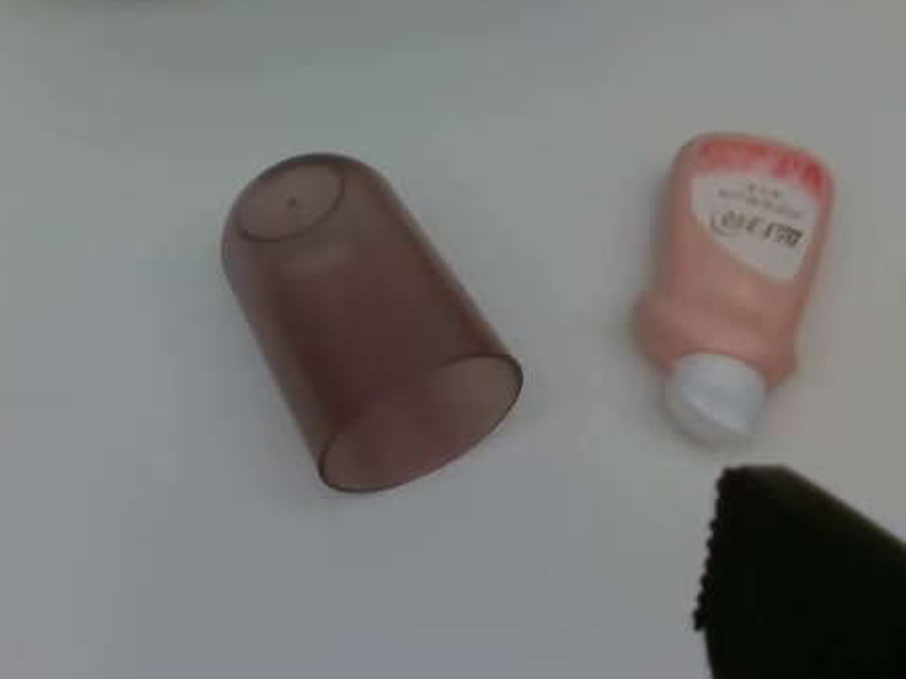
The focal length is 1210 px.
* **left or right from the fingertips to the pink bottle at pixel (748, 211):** Right
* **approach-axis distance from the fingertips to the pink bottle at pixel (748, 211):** 24.1 centimetres
